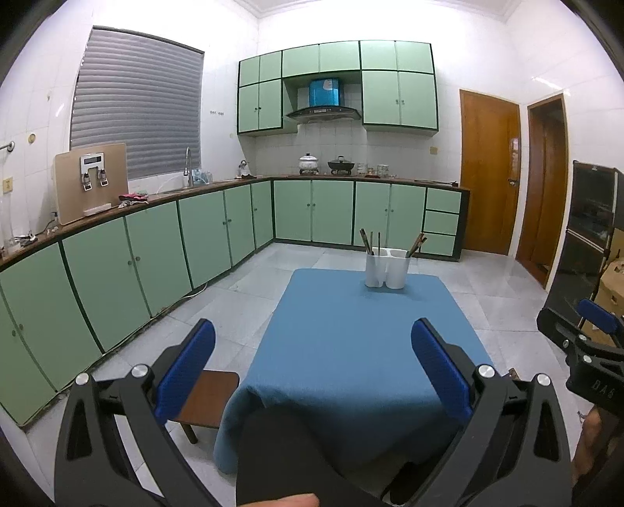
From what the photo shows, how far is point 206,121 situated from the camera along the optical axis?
6.992 ft

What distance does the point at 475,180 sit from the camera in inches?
92.58

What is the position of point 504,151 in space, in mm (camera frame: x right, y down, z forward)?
(2379, -1297, 2065)

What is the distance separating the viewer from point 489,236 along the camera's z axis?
2.51m

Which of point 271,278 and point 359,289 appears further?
point 271,278

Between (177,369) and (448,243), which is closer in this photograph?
(177,369)

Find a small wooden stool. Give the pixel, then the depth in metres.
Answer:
(206, 398), 0.638 metres

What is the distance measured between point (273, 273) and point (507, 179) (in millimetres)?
3025

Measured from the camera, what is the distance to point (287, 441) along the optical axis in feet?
1.04

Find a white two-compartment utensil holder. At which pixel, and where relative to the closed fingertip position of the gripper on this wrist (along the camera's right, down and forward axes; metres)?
(391, 266), offset (0.265, 0.004, 0.652)

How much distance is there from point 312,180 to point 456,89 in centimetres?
219.8

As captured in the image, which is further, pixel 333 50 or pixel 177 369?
pixel 333 50

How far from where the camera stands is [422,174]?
8.417ft

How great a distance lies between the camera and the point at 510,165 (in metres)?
2.09

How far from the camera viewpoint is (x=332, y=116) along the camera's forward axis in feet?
7.83

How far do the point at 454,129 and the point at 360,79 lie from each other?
126.1cm

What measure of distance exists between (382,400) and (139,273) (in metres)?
1.46

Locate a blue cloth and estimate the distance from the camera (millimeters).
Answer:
(351, 344), 559 millimeters

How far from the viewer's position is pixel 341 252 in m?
2.60

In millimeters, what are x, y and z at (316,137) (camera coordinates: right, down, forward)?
(38, -1511, 2827)
